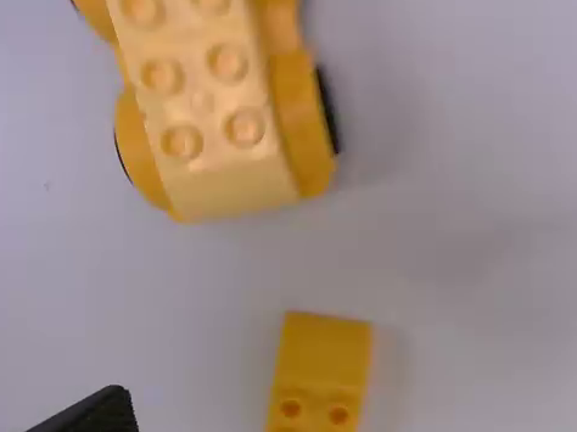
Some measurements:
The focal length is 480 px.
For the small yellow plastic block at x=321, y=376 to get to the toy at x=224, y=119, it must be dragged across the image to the left.
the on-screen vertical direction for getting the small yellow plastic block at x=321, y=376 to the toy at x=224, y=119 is up
